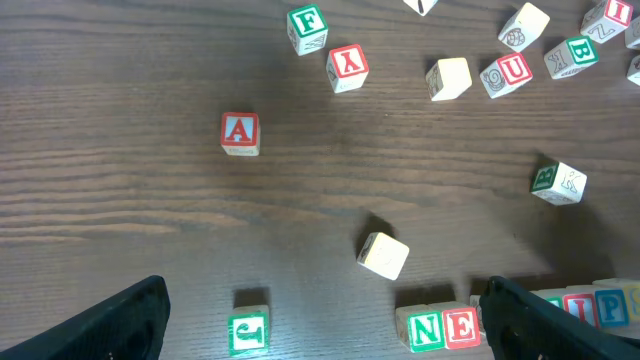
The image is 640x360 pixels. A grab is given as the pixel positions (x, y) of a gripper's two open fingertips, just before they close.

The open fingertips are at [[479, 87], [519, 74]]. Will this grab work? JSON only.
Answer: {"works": true}

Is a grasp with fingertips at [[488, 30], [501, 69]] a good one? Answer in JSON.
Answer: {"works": false, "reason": "finger_hits_object"}

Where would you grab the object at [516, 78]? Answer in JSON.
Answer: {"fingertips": [[468, 75], [528, 86]]}

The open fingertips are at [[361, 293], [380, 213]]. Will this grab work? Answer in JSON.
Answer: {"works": true}

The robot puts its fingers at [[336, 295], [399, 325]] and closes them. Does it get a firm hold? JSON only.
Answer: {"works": false, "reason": "misses"}

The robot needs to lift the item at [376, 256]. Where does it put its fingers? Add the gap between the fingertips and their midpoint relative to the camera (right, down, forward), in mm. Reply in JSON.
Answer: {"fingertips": [[352, 240], [404, 269]], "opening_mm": 54, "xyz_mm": [50, 67, 292]}

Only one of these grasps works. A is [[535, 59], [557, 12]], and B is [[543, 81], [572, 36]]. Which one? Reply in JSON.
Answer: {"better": "B", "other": "slips"}

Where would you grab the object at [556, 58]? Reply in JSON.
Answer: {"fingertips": [[556, 37], [571, 90]]}

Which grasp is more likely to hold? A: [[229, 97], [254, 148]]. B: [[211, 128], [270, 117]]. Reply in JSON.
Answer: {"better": "B", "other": "finger_hits_object"}

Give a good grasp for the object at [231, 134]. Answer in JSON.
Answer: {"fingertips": [[214, 138], [272, 139]]}

